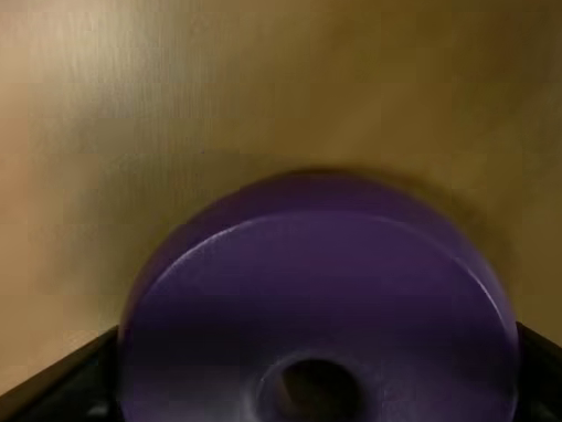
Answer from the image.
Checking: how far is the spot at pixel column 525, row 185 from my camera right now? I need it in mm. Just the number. 80
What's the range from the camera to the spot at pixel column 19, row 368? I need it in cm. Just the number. 10.4
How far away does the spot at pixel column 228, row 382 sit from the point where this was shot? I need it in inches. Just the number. 2.8
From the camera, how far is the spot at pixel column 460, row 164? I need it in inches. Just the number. 3.1
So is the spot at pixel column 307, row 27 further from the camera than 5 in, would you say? no
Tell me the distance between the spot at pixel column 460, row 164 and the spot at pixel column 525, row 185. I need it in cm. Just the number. 1.4
